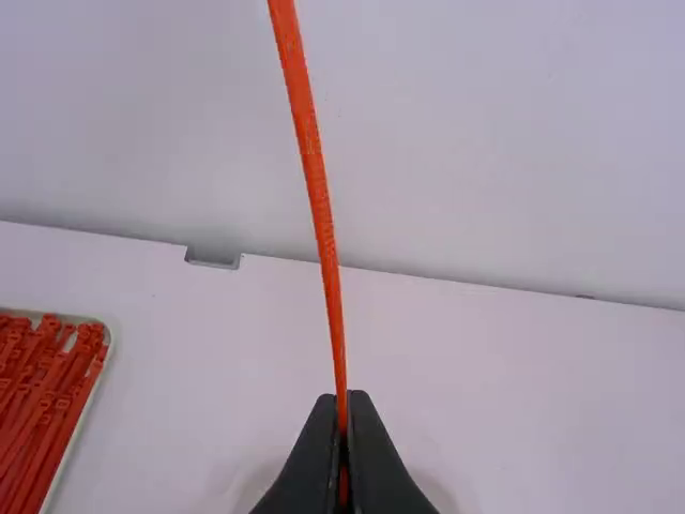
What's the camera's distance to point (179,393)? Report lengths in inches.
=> 15.2 in
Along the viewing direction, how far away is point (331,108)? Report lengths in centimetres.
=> 44.5 cm
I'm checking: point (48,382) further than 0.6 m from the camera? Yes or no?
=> no
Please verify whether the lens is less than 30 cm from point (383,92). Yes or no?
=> no
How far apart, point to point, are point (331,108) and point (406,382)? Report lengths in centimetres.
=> 30.5 cm
